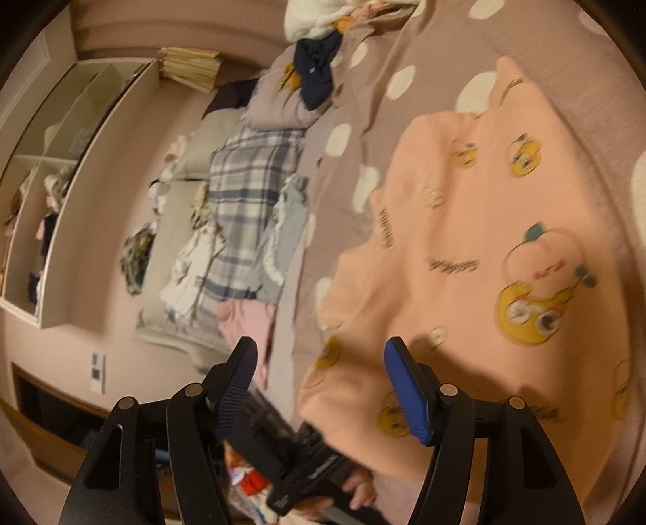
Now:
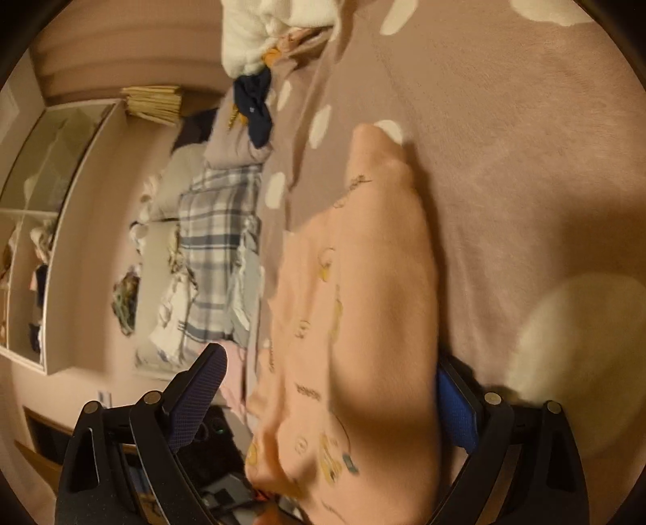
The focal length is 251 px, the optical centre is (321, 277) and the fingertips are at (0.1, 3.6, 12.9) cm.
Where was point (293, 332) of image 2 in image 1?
[424, 204]
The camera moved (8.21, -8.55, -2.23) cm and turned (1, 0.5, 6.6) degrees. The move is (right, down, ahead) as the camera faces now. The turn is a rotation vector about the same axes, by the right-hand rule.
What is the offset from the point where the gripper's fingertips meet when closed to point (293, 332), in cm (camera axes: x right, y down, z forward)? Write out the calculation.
Match in image 1: (424, 204)
Lens distortion: small
Corrected for the turn = (424, 204) rotated by (-1, -0.5, -6.6) degrees = (412, 198)
Parallax in y = 198 - 332 = -134 px
Pixels from centre = 198 - 277 = -79 px
Depth = (focal length · move down - pixels from centre · move ahead) / parallax = (251 · (-8.55) - (-79) · (-2.23)) / (-134) = (-2146.05 - 176.17) / (-134) = -2322.22 / (-134) = 17.3 cm
Right of the camera = (x - centre x) · depth / focal length = (293 - 321) · 17.3 / 251 = -1.9 cm
Down from the camera = (y - centre y) · depth / focal length = (332 - 277) · 17.3 / 251 = 3.8 cm
Offset = (right, down, depth) - fingertips = (-1.9, 3.8, 17.3) - (0.1, 3.6, 12.9) = (-2.0, 0.2, 4.4) cm
Would closing now pinch that exact spot? no
